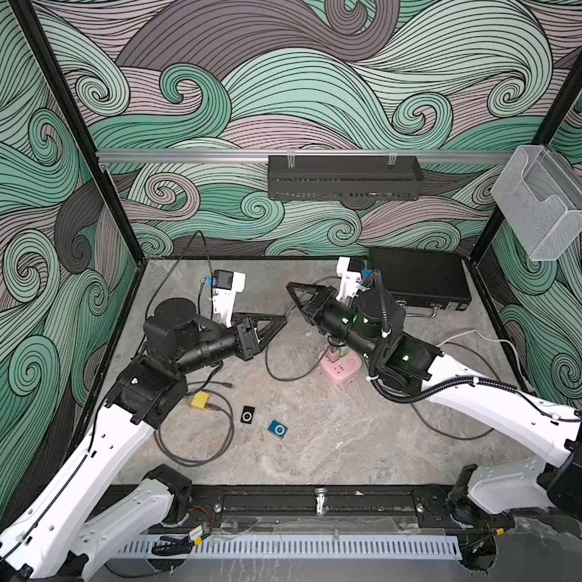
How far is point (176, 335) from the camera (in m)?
0.48
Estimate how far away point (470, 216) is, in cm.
116.6
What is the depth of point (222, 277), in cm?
56.1
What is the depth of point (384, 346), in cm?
52.3
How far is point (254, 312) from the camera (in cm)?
109.7
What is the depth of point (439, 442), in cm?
84.3
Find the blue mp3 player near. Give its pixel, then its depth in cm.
(277, 428), 85.2 cm
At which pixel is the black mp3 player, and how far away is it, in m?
(247, 415), 0.873 m
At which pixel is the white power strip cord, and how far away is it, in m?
(523, 377), 0.982 m
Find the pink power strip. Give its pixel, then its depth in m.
(341, 371), 0.931 m
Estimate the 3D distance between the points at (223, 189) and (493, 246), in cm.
90.3
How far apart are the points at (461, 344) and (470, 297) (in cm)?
14.4
